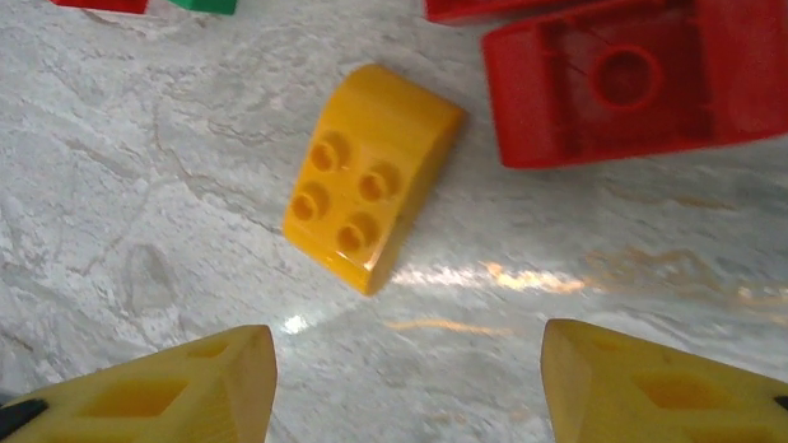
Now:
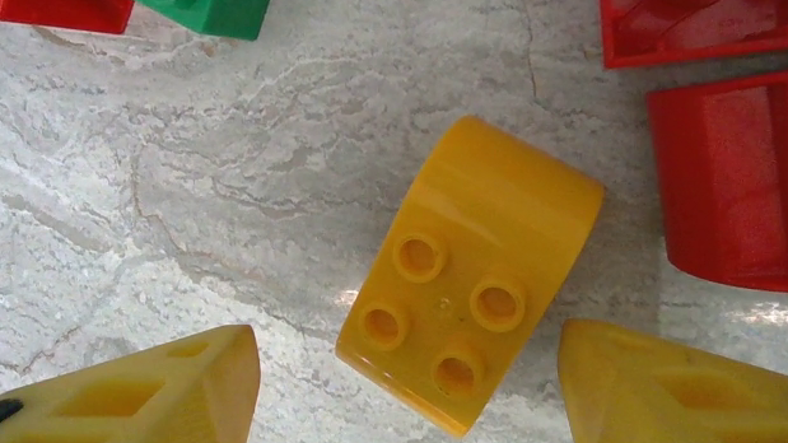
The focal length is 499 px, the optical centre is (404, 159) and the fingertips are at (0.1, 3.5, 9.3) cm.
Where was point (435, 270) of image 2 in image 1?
[334, 167]
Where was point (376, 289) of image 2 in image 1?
[301, 184]
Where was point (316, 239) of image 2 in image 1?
[278, 161]
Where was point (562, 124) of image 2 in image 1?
[436, 67]
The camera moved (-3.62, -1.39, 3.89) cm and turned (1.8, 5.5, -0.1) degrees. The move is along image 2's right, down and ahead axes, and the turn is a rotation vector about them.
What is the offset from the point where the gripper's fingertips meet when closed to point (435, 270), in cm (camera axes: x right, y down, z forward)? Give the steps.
In image 1: (334, 167)
Lens distortion: small
Corrected for the turn = (334, 167) rotated by (-1.8, -5.5, 0.1) degrees = (284, 183)
Shift in x = 284 - 435 = -151 px
Pixels from centre = 284 - 404 = -120 px
Depth = (focal length * move right - pixels from centre * move ahead) / shift = (499 * (-3.62) - (-120) * 3.89) / (-151) = (-1806.38 - (-466.8)) / (-151) = -1339.58 / (-151) = 8.9 cm
Right of the camera = (x - centre x) * depth / focal length = (435 - 404) * 8.9 / 499 = 0.6 cm
Down from the camera = (y - centre y) * depth / focal length = (270 - 159) * 8.9 / 499 = 2.0 cm
From the fingertips = (right, down, depth) - fingertips = (0.6, 2.0, 8.9) - (0.1, 3.5, 9.3) = (0.5, -1.5, -0.4) cm
Between the fingers? maybe
